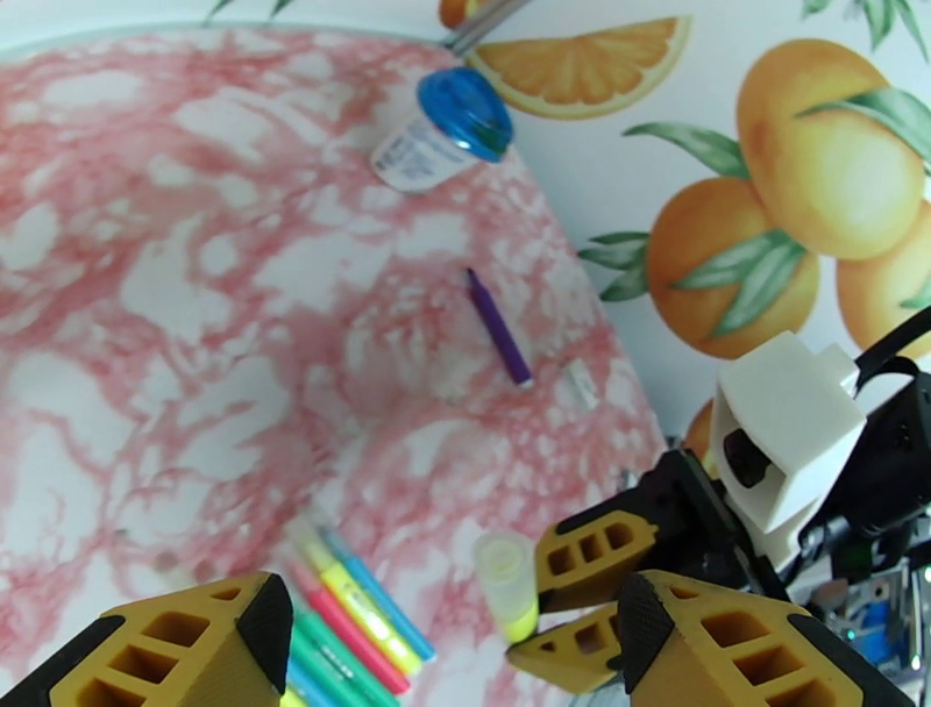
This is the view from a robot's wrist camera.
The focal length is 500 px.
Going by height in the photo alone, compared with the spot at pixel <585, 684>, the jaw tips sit higher.
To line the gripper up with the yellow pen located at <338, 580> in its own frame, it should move 7cm to the left and 15cm down.
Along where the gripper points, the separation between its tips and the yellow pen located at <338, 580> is 12cm.
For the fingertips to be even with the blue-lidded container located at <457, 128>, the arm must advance 34cm.
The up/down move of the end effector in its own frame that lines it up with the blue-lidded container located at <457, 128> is 8cm up.
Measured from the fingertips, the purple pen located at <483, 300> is 38cm away.
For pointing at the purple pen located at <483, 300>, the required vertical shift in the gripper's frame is down.
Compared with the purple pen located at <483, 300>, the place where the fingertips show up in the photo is lower.
